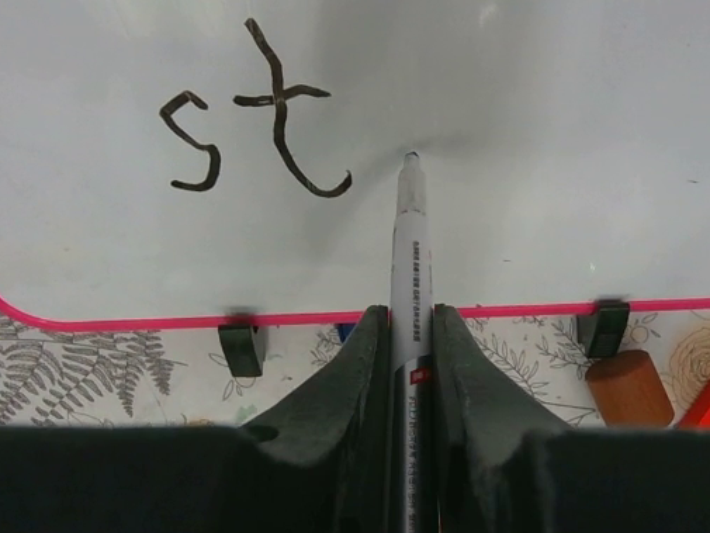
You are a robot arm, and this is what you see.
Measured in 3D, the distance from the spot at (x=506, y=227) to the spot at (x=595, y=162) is 3.9 centimeters.
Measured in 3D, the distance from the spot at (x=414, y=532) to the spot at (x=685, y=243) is 17.3 centimeters.
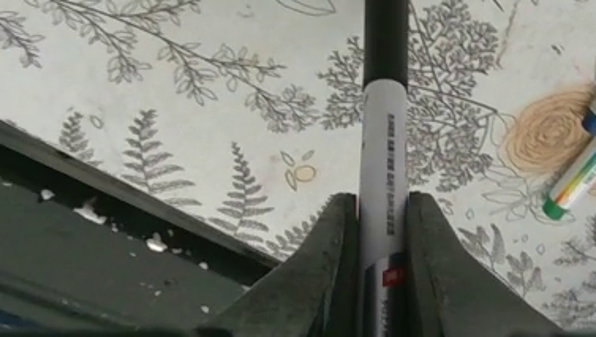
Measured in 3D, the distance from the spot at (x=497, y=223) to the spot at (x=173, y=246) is 12.4 centimeters.
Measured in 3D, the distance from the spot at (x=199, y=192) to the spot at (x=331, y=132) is 4.8 centimeters.
